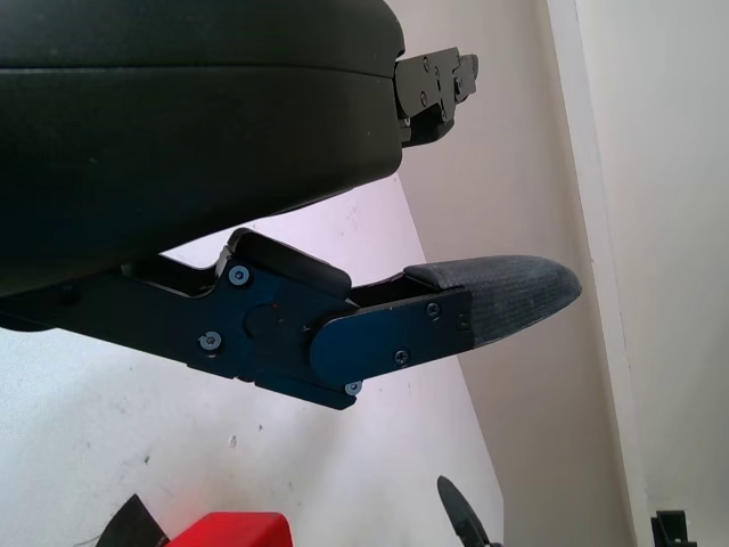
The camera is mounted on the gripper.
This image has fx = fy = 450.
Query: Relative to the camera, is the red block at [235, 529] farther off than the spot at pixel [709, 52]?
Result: no
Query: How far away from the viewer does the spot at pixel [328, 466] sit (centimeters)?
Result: 30.1
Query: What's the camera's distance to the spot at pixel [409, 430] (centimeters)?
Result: 44.5
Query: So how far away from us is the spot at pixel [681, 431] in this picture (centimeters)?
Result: 72.1
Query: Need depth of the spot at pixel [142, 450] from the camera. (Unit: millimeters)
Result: 178
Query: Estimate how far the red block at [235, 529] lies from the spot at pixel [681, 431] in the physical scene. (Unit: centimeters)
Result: 80.3
